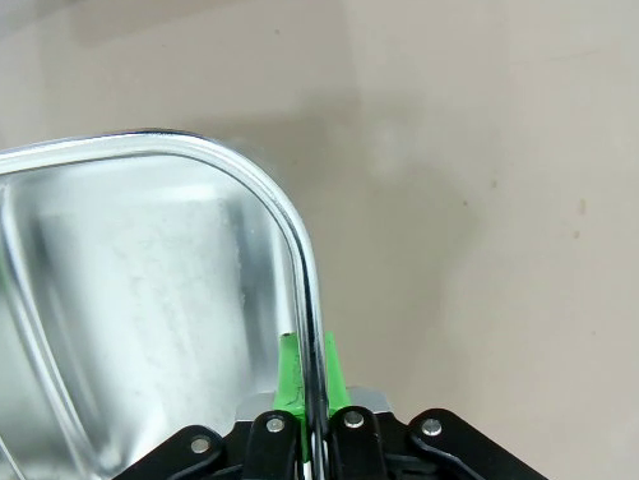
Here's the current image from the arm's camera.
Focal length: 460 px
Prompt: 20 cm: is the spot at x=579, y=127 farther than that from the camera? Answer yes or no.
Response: yes

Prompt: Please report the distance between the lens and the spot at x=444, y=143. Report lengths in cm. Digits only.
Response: 32.6

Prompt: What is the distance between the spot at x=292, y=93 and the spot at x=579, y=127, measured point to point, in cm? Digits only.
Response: 22.3

